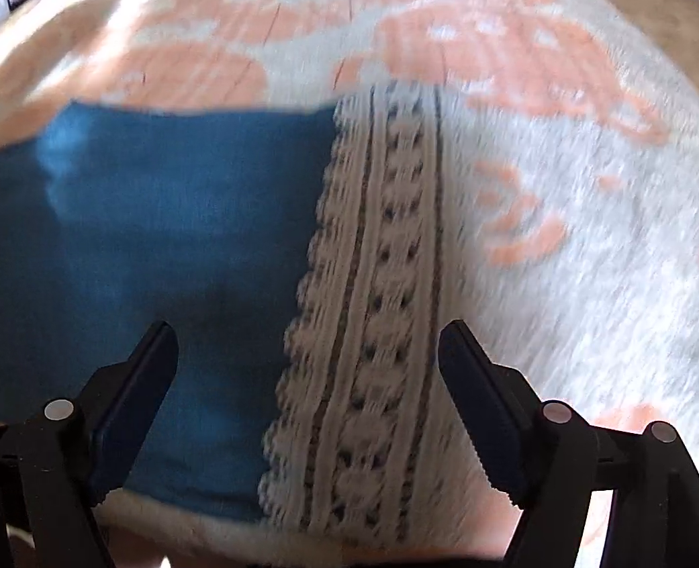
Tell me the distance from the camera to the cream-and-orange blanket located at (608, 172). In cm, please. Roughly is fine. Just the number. 19
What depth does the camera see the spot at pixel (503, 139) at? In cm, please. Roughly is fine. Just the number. 21
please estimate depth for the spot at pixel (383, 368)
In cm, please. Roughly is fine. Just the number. 14
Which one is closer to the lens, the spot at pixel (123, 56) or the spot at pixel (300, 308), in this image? spot at pixel (300, 308)
